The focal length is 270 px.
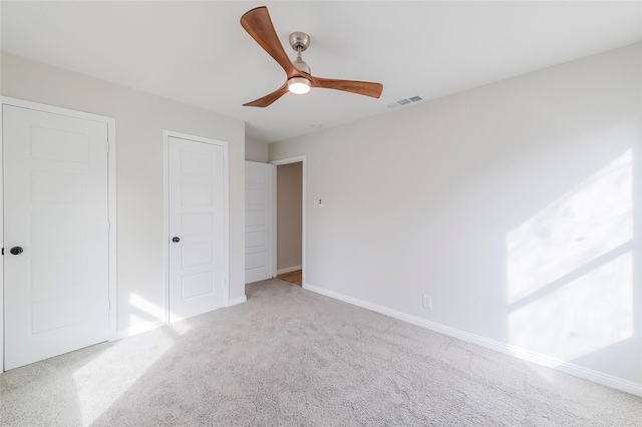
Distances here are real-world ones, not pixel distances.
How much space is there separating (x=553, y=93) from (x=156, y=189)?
389cm

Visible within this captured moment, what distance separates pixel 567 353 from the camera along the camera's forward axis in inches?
86.6

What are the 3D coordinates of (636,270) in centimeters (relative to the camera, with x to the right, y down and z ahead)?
(229, 41, 194)

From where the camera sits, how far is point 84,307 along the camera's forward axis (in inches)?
99.1

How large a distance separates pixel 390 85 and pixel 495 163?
124 cm

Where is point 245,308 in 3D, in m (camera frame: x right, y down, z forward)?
(-0.99, 1.24, 3.50)

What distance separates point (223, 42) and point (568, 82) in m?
2.75

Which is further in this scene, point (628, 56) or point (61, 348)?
point (61, 348)

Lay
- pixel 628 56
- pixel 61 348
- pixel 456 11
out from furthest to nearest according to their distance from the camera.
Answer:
pixel 61 348 → pixel 628 56 → pixel 456 11

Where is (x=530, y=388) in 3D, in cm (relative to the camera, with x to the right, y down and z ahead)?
(157, 132, 202)

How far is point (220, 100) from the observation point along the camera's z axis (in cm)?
302

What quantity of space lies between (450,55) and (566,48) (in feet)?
2.69

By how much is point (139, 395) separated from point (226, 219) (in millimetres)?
2031

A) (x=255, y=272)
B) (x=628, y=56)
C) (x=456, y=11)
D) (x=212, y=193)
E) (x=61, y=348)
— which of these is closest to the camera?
(x=456, y=11)

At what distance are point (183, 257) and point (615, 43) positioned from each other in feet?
14.2

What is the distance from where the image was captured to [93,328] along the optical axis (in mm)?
2568

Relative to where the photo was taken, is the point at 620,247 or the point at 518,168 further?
the point at 518,168

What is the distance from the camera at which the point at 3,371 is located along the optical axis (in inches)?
83.7

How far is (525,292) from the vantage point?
7.87ft

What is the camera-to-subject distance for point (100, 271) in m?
2.59

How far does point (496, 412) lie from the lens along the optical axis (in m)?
1.78

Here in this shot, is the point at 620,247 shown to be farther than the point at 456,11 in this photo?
Yes

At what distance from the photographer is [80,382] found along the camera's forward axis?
2.04m
